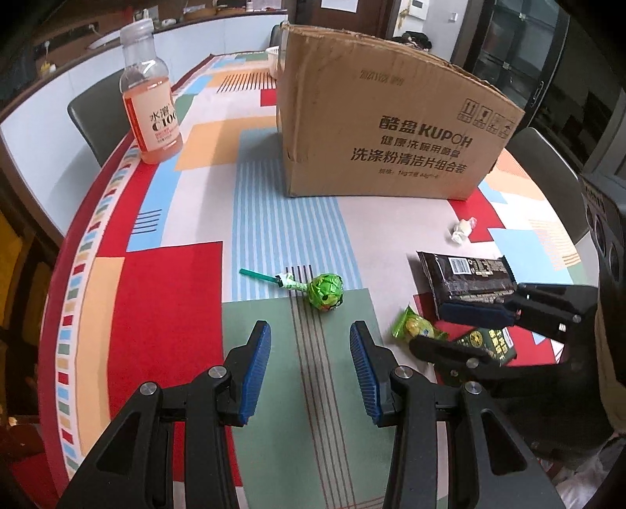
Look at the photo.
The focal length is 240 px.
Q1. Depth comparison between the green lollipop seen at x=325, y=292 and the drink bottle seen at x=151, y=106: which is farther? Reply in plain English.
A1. Ranking the green lollipop seen at x=325, y=292 and the drink bottle seen at x=151, y=106 by depth, the farther comes out as the drink bottle.

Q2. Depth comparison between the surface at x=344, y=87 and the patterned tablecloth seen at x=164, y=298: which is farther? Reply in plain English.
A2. Ranking the surface at x=344, y=87 and the patterned tablecloth seen at x=164, y=298 by depth, the farther comes out as the patterned tablecloth seen at x=164, y=298.

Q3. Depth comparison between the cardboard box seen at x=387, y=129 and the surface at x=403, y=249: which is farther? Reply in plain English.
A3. Ranking the cardboard box seen at x=387, y=129 and the surface at x=403, y=249 by depth, the farther comes out as the surface at x=403, y=249.

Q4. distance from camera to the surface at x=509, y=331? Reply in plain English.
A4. From where the picture was taken, the surface at x=509, y=331 is about 17.1 centimetres away.

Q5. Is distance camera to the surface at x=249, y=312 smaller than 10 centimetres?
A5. no

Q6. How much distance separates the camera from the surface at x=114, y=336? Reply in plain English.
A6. The range from the camera to the surface at x=114, y=336 is 13.6 centimetres.

